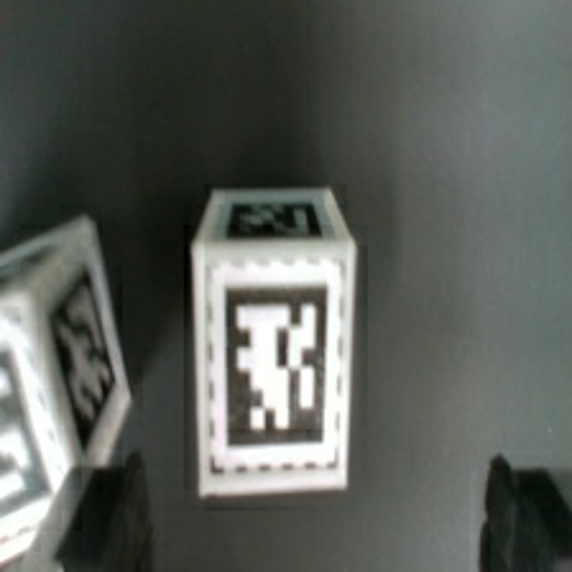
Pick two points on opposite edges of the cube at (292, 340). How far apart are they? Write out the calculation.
Physical size ≈ 3.1 cm
Opposite edges: (195, 343), (350, 339)
Size in pixels = √((350 - 195)² + (343 - 339)²) = 155 px
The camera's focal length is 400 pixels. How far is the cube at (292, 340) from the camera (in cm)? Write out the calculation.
Distance from the camera = focal length · physical size / size in pixels = 400 · 3.1 / 155 = 8.0 cm
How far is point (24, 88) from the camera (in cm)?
9.7
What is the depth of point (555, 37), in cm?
10.3
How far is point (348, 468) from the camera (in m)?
0.12
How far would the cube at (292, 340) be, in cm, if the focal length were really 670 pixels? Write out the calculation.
Distance from the camera = focal length · physical size / size in pixels = 670 · 3.1 / 155 = 13.4 cm
